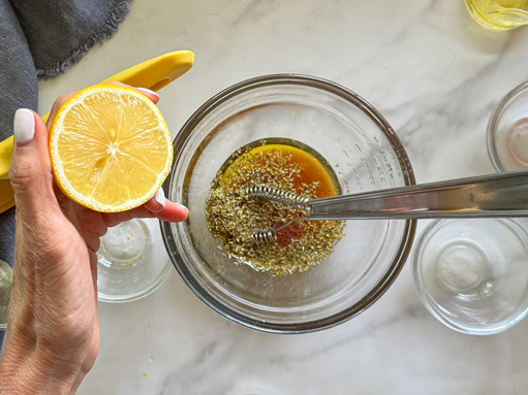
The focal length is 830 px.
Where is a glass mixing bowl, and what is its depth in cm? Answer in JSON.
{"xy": [352, 169], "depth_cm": 57.8}
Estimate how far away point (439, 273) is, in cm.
60.8
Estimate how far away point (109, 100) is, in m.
0.465
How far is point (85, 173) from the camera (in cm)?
45.9
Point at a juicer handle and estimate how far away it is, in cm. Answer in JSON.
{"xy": [152, 72], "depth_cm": 50.2}
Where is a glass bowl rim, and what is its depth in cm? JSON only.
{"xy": [495, 326], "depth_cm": 59.6}
